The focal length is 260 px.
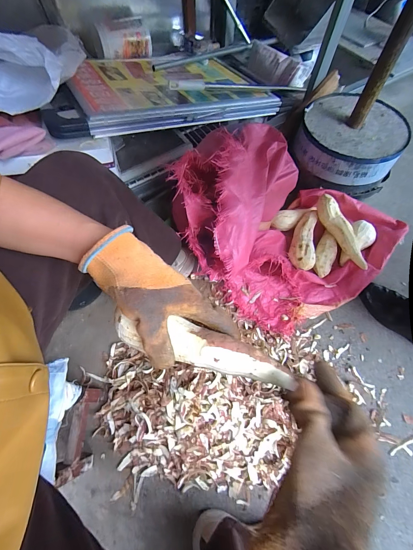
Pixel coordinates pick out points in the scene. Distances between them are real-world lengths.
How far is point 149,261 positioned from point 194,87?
65.5 cm

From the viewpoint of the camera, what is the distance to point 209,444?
0.607 metres

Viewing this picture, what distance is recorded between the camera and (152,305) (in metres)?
0.268

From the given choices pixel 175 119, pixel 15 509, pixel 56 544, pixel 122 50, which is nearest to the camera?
pixel 15 509

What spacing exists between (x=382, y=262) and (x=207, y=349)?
73.1 centimetres

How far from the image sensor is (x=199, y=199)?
2.073 feet

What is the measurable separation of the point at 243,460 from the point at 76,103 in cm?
100.5

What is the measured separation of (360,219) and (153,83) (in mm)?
827

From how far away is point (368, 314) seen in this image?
2.633 feet

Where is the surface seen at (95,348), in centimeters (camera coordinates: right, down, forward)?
(-32.0, 21.0, 74.7)

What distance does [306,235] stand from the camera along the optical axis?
82.5 cm

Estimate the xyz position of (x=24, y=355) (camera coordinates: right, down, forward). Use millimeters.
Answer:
(-142, 62, 200)

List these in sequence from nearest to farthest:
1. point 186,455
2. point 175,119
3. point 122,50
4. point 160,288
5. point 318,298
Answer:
point 160,288 < point 186,455 < point 175,119 < point 318,298 < point 122,50

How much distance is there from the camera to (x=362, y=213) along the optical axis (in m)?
0.877

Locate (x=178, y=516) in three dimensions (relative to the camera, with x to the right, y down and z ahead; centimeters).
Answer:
(-6.3, 54.1, 59.3)

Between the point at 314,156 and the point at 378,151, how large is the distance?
0.183 metres

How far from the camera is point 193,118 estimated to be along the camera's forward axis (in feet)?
2.475

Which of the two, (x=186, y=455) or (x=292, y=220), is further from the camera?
(x=292, y=220)

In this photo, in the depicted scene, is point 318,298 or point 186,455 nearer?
point 186,455

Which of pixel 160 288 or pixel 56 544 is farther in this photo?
pixel 56 544

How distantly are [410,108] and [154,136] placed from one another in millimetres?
1266

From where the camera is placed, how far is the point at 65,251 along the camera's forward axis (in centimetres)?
30.6

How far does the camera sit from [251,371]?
0.935ft
